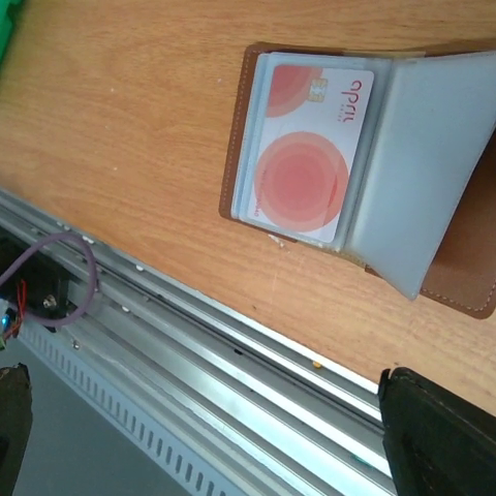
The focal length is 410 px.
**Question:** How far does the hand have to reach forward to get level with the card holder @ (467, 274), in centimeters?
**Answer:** 7.7 centimeters.

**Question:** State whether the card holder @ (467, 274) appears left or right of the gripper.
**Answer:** Easy: right.

